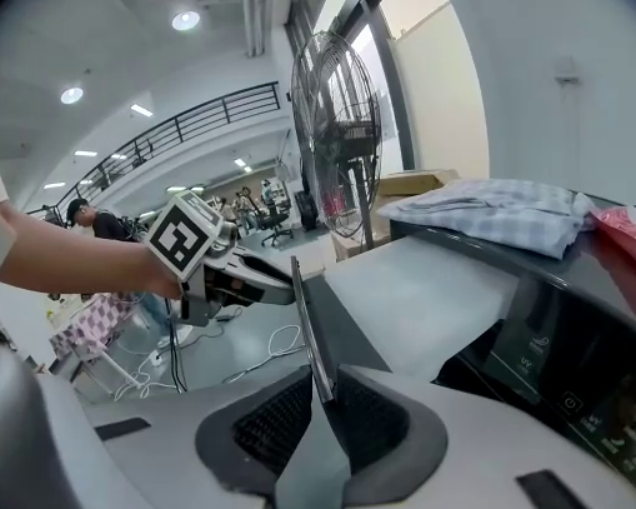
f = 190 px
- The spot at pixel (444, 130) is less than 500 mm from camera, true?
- no
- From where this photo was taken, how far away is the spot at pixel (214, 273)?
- 200 mm
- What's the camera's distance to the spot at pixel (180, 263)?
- 178 mm
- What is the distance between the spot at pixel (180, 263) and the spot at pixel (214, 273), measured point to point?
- 38 mm
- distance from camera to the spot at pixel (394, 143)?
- 1693 mm
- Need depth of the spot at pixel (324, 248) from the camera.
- 2641 mm
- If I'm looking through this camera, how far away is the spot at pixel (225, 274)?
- 206 mm
